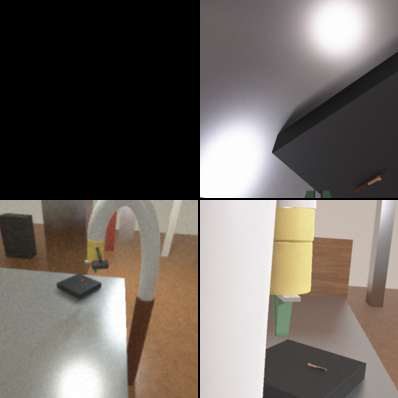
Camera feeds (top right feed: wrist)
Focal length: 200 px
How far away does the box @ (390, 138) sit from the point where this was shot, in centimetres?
17.2 cm from the camera.
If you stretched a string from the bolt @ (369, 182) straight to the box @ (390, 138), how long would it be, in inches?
My estimate is 2.1 in.
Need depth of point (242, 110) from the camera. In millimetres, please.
The depth is 213 mm.
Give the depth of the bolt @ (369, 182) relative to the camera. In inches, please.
Around 7.6 in.
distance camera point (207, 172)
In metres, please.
It's roughly 0.260 m from the lens.
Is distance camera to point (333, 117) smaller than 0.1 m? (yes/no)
no
